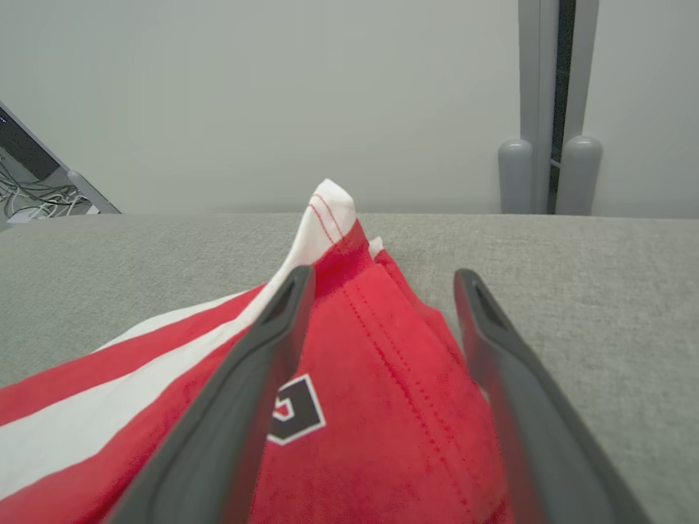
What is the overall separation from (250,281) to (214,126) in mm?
450

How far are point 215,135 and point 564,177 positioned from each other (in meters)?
0.51

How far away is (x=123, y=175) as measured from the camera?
0.70 meters

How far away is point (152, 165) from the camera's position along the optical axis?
0.66m

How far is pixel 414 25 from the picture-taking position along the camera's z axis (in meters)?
0.35

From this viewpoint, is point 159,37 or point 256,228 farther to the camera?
point 159,37

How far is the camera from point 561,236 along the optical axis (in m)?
0.17

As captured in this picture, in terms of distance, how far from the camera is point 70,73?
572mm

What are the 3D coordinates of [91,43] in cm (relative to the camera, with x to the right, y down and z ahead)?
(-36.0, -30.6, 51.6)

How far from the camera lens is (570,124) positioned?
14.21 inches

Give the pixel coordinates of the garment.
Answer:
(375, 379)

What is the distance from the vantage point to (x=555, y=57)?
328mm

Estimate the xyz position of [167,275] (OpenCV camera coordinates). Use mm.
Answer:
(-122, 9, 253)

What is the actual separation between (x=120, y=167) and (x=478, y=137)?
0.64 m

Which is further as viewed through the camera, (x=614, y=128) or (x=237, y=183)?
(x=237, y=183)

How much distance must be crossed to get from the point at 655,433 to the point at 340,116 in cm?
46.4

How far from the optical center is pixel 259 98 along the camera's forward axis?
508 mm

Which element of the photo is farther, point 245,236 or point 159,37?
point 159,37
